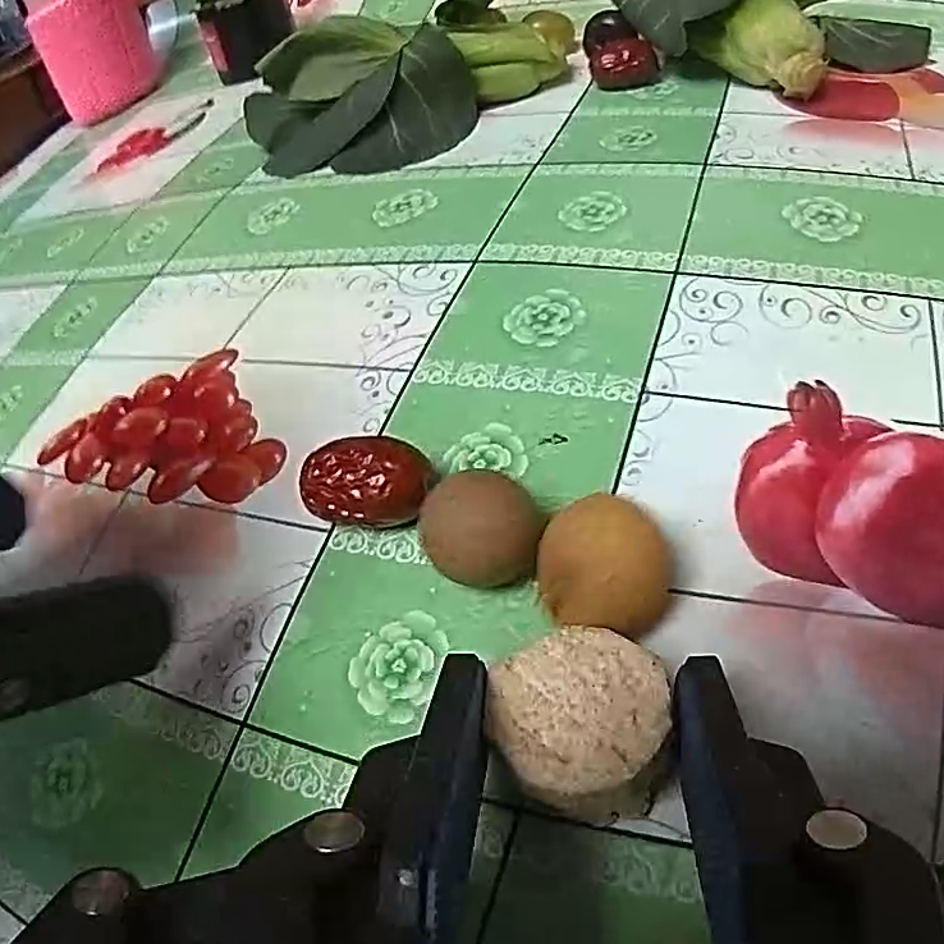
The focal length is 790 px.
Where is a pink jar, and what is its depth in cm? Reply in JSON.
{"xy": [88, 28], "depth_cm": 39.6}
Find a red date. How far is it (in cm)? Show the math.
Position in the image: (366, 479)
Endpoints: (368, 435), (368, 527)
Apparent span = 527 - 435 = 92 px
Physical span ≈ 1.9 cm
Distance from the camera = focal length * physical span / apparent span = 790 * 1.9 / 92 = 16.3 cm
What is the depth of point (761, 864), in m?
0.074
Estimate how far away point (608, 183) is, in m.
0.241
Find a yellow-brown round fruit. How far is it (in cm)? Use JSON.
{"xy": [603, 562], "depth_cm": 13.3}
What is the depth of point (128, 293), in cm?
25.8
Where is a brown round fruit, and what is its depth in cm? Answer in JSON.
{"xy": [481, 527], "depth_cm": 14.1}
